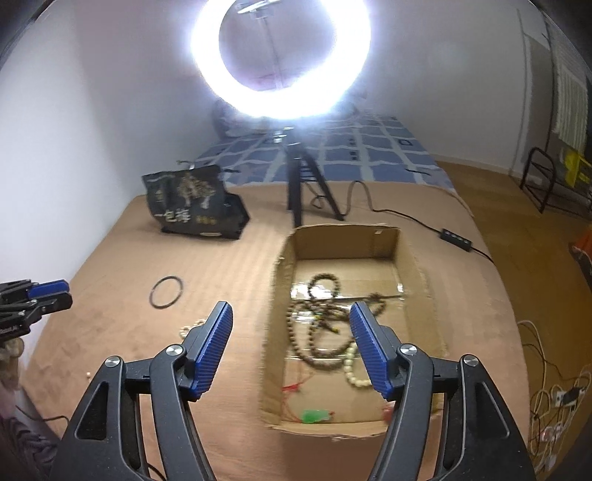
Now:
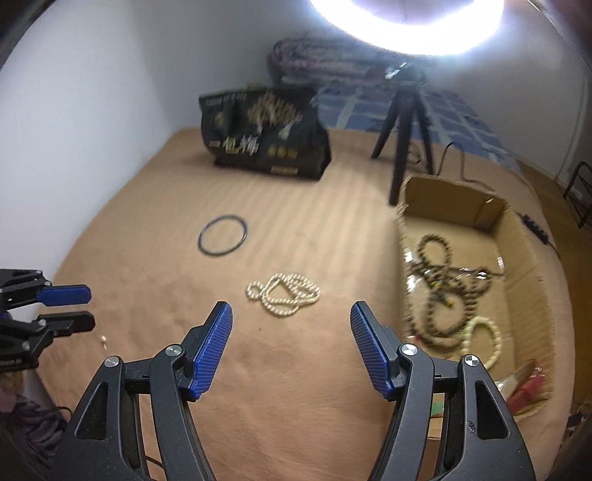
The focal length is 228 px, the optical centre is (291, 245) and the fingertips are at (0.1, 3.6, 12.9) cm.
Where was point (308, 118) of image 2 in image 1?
[219, 192]
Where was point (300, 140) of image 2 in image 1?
[216, 210]
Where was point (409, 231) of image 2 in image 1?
[301, 274]
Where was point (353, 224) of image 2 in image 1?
[258, 273]
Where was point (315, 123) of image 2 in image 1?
[223, 195]
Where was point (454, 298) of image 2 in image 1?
[341, 324]
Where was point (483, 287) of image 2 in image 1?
[375, 311]
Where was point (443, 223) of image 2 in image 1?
[338, 260]
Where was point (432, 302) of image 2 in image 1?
[313, 331]
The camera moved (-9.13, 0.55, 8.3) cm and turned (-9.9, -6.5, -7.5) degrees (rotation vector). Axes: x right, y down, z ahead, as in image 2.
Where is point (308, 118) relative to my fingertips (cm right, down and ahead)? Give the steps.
Same point in image 1: (219, 192)
Lens distortion: too large to triangulate
Estimated depth ~ 28.4 cm
Right of the camera ~ 2.4 cm
Down from the camera ~ -18.0 cm
From the fingertips = (right, down, depth) - fingertips = (2.4, -18.0, 28.4) - (0.1, 3.6, 12.9) = (2.3, -21.6, 15.5) cm
Between the fingers? no
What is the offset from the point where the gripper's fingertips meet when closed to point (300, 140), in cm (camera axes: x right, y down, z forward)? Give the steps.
Same point in image 1: (216, 210)
Lens distortion: too large to triangulate
Estimated depth ~ 30.9 cm
Right of the camera ~ 1.4 cm
Down from the camera ~ -15.4 cm
From the fingertips = (right, down, depth) - fingertips = (1.4, -15.4, 30.9) - (0.1, 3.6, 12.9) = (1.3, -19.0, 18.0) cm
Between the fingers? no
